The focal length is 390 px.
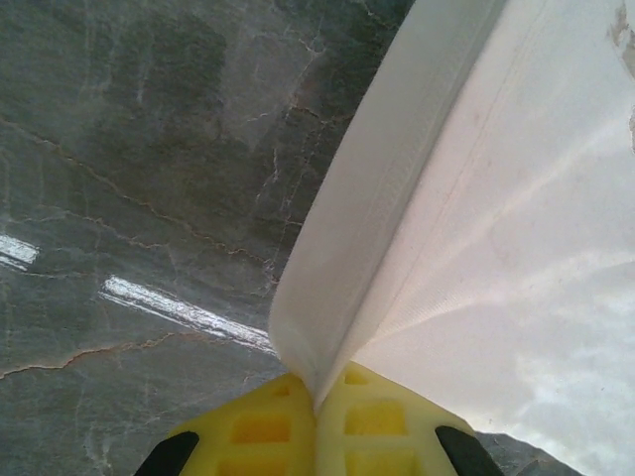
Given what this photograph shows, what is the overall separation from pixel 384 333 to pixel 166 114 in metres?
0.111

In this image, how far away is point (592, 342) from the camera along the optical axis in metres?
0.208

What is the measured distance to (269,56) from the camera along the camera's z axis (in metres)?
0.107

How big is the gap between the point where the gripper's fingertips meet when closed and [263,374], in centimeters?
5.9

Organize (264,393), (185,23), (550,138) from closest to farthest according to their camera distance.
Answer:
(264,393), (185,23), (550,138)

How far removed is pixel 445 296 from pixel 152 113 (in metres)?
0.125

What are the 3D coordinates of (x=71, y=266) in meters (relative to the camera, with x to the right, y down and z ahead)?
(-0.068, 0.008, 0.110)

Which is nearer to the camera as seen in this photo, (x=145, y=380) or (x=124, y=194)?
(x=124, y=194)

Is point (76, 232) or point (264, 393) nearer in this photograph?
point (264, 393)

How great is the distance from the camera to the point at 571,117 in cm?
14.7

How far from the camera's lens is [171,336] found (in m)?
0.128

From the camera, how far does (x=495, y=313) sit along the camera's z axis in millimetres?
173

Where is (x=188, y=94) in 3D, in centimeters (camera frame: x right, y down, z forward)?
(-3.3, -3.9, 10.4)

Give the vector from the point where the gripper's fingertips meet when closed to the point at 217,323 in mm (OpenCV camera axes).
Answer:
(-33, -6, 39)

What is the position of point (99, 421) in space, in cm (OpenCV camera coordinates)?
(-7.2, 6.2, 13.1)

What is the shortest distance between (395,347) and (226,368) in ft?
0.223

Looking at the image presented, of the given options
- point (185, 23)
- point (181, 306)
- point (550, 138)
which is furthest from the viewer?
point (550, 138)

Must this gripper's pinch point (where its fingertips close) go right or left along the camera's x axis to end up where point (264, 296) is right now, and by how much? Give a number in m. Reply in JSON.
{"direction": "left", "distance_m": 0.018}

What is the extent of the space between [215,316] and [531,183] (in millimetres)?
130

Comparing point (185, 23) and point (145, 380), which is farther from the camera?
point (145, 380)

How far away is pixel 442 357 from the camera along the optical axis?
17.2cm

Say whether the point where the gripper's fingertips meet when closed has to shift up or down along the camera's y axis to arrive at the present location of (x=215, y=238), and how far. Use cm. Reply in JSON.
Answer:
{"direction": "up", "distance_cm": 3.5}

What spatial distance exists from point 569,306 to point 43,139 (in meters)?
0.222

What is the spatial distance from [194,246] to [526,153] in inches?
4.92

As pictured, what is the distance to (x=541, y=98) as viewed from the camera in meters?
0.140

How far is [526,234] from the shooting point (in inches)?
6.35

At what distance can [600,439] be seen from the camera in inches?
9.93
